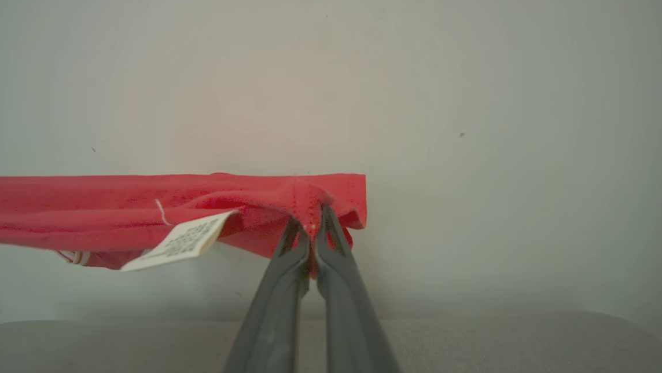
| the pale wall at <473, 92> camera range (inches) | 13.6 |
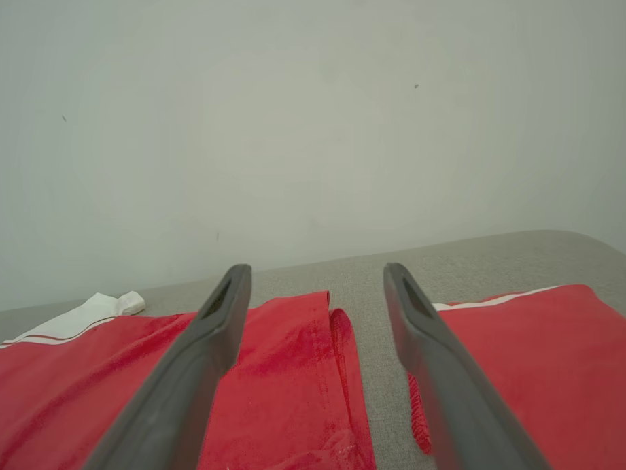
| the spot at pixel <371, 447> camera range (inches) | 8.3 |
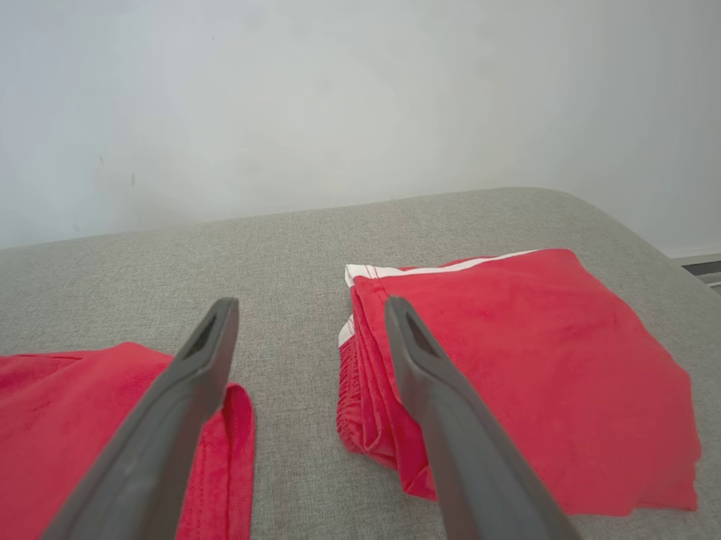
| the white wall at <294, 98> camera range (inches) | 18.7 |
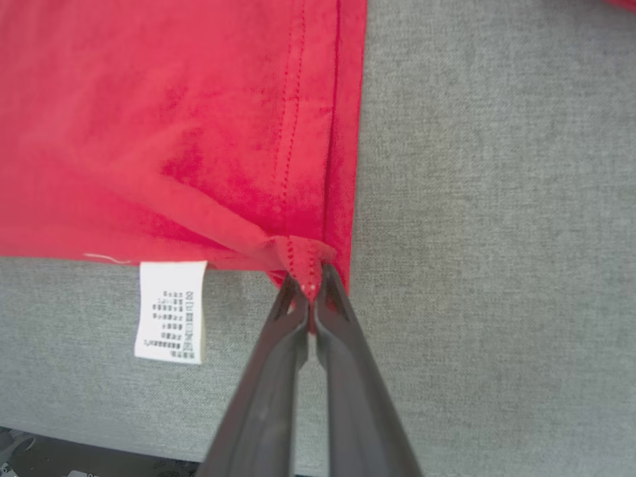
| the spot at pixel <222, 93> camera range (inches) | 4.7 |
